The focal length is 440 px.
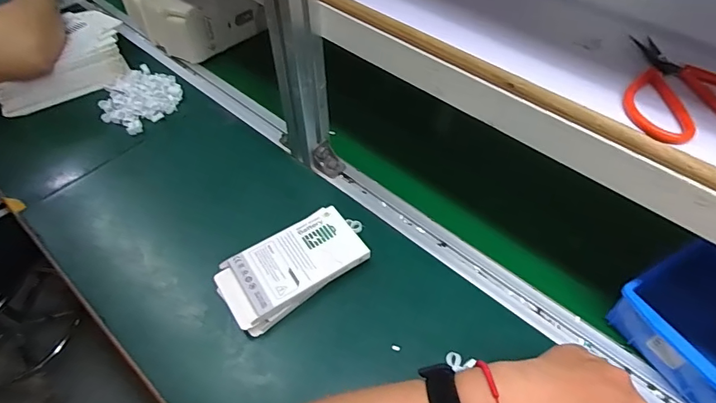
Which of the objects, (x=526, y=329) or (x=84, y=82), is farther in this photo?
(x=84, y=82)

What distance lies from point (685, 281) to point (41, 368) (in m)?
1.194

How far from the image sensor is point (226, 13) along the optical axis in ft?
2.303

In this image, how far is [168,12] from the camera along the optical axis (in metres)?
0.651

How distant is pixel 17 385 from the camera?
96.3 centimetres

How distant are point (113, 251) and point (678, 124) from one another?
0.536m

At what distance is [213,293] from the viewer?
18.62 inches

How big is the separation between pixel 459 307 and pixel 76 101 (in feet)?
2.055

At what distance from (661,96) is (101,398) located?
122.9 centimetres

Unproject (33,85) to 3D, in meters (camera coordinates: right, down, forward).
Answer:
(-0.453, -0.162, 0.618)

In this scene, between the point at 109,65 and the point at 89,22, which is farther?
the point at 89,22

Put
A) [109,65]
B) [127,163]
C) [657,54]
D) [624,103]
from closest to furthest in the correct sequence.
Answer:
[624,103] → [657,54] → [127,163] → [109,65]

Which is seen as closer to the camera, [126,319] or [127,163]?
[126,319]

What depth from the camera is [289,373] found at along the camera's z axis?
0.426m

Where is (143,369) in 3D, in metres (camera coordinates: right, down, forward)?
(-0.209, 0.164, 0.433)

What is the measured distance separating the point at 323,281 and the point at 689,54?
38.5 centimetres

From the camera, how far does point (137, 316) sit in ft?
1.509

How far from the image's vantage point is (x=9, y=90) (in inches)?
24.09

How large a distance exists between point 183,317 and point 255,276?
3.36 inches

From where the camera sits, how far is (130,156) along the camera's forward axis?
596 mm

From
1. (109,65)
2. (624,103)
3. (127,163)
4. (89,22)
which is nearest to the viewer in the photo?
(624,103)

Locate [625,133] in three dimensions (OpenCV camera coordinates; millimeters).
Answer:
(192, -49, 318)

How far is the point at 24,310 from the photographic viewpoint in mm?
1040
